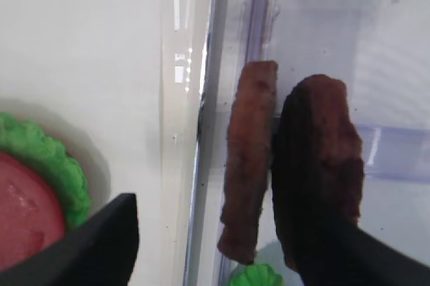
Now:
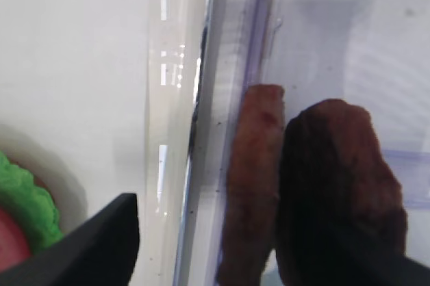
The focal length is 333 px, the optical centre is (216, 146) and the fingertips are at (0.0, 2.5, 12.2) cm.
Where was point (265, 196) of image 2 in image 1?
[258, 145]
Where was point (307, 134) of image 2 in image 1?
[295, 104]
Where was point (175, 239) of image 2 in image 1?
[188, 210]
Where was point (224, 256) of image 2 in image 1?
[226, 198]
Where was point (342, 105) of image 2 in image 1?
[324, 78]
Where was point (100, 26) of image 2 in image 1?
[120, 22]
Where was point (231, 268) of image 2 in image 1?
[232, 207]
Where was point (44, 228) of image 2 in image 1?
[75, 194]
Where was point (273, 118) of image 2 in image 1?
[266, 85]
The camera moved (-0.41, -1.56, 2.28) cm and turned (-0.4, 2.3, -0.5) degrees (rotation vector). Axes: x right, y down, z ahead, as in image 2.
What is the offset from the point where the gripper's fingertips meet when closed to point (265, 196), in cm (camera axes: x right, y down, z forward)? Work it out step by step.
In image 1: (258, 145)
Lens distortion: small
With the camera's turn undone = (258, 145) rotated by (0.4, -2.3, 0.5) degrees = (244, 143)
Shift in y = 143 - 196 = -53 px
Pixels from centre = 143 - 146 = -3 px
Depth = (focal length · move down - pixels from centre · move ahead) / shift = (333 · (-1.56) - (-3) · 2.28) / (-53) = (-519.48 - (-6.84)) / (-53) = -512.64 / (-53) = 9.7 cm
Right of the camera = (x - centre x) · depth / focal length = (265 - 216) · 9.7 / 333 = 1.4 cm
Down from the camera = (y - centre y) · depth / focal length = (196 - 146) · 9.7 / 333 = 1.5 cm
Offset = (right, down, depth) - fingertips = (1.4, 1.5, 9.7) - (0.0, 2.5, 12.2) = (1.4, -1.0, -2.5) cm
Is that point where the fingertips would close? no
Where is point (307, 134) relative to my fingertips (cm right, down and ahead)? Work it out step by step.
In image 1: (295, 104)
Lens distortion: small
With the camera's turn undone = (295, 104) rotated by (0.4, -2.3, 0.5) degrees = (281, 103)
Shift in y = 103 - 134 = -31 px
Pixels from centre = 103 - 146 = -43 px
Depth = (focal length · move down - pixels from centre · move ahead) / shift = (333 · (-1.56) - (-43) · 2.28) / (-31) = (-519.48 - (-98.04)) / (-31) = -421.44 / (-31) = 13.6 cm
Right of the camera = (x - centre x) · depth / focal length = (307 - 216) · 13.6 / 333 = 3.7 cm
Down from the camera = (y - centre y) · depth / focal length = (134 - 146) · 13.6 / 333 = -0.5 cm
Offset = (right, down, depth) - fingertips = (3.7, -0.5, 13.6) - (0.0, 2.5, 12.2) = (3.7, -3.0, 1.4) cm
Is that point where the fingertips would close? no
